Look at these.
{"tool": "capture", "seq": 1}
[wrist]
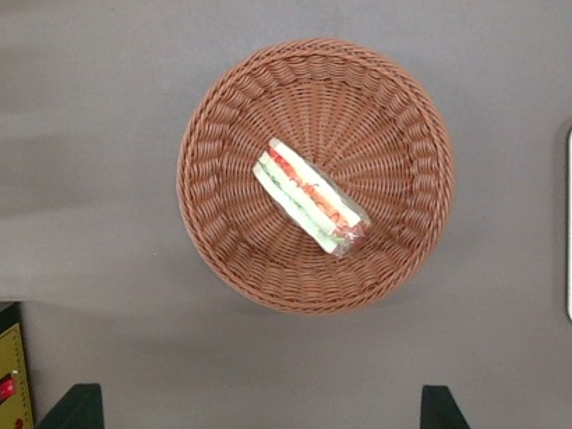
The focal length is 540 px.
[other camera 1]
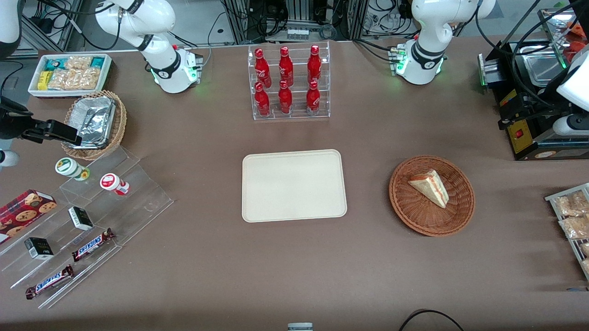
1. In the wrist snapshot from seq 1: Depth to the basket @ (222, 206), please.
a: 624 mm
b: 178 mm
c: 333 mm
a
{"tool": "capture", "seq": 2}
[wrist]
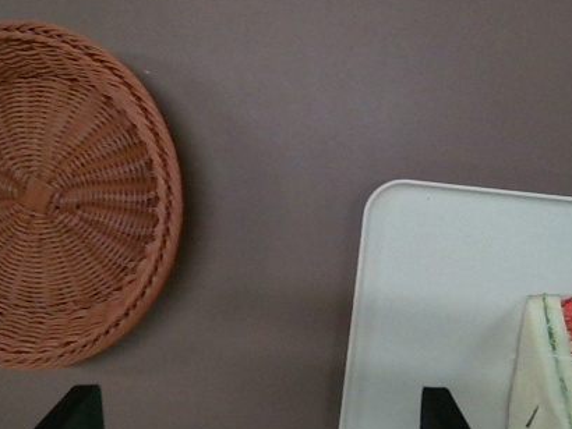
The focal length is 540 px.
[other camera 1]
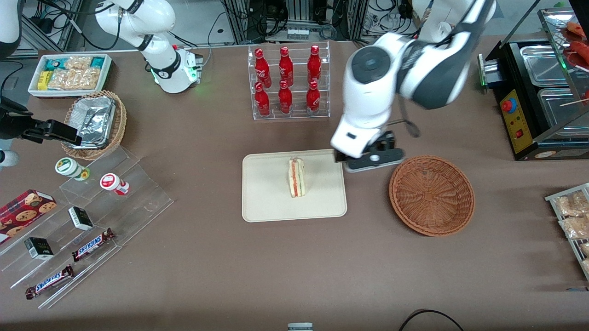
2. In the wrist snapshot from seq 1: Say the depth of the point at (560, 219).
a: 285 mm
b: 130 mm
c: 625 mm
c
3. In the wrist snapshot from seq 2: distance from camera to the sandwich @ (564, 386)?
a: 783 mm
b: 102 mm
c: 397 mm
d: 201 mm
c
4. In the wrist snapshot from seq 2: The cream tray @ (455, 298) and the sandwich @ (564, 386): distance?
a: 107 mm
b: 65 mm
a
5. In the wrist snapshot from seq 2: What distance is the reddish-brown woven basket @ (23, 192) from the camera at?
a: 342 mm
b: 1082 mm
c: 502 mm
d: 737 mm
c
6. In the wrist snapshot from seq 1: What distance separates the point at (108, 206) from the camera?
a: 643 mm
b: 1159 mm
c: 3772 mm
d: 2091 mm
a
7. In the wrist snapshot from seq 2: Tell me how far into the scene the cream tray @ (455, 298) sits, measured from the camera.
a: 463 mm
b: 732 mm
a
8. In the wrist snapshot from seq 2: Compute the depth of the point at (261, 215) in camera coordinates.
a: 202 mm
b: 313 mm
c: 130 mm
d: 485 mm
d
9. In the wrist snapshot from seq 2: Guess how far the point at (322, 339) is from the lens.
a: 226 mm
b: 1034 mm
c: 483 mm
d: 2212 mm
c
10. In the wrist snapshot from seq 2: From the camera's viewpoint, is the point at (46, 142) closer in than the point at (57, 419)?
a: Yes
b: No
b
